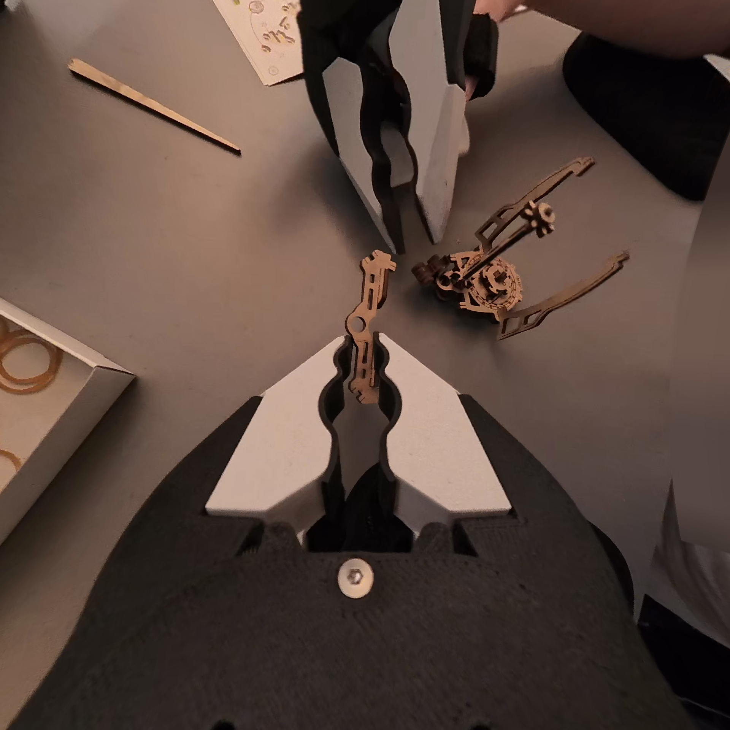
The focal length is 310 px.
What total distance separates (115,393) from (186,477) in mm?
121

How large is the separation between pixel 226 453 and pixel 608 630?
80 millimetres

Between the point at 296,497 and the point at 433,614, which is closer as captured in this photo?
the point at 433,614

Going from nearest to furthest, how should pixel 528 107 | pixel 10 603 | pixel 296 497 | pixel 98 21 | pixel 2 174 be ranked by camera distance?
pixel 296 497, pixel 10 603, pixel 2 174, pixel 98 21, pixel 528 107

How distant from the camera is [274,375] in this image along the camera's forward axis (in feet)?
0.586

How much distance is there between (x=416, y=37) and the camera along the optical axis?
133mm

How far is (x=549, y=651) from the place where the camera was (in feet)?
0.139

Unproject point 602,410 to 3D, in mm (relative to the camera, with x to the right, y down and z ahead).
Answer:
(169, 32, 219)

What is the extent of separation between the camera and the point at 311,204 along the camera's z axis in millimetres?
201

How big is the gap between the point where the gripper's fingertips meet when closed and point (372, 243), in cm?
8.6

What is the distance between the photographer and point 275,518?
0.064 meters

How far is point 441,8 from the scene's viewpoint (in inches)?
4.92

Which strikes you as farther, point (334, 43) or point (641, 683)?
point (334, 43)

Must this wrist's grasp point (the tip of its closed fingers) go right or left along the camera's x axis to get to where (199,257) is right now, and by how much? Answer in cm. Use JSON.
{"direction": "left", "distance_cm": 9.7}

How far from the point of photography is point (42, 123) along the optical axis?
176mm

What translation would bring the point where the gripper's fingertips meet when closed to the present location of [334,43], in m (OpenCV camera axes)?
(-0.016, -0.153, 0.007)

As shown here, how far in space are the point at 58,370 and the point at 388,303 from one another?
18.2cm

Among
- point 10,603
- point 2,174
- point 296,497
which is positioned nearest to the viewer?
point 296,497

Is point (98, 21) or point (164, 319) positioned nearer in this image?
point (164, 319)

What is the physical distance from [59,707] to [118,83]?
0.281 meters

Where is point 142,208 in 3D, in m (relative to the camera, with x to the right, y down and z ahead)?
(-0.130, -0.092, 0.179)

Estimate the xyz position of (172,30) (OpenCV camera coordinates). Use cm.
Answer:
(-12.6, -22.0, 20.1)

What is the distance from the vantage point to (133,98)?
0.607 ft

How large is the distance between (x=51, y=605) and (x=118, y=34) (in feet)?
1.065

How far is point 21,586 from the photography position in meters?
0.140

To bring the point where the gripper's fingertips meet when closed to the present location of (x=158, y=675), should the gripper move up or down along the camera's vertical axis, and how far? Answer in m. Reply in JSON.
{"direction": "down", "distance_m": 0.056}

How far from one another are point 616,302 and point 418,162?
0.197m
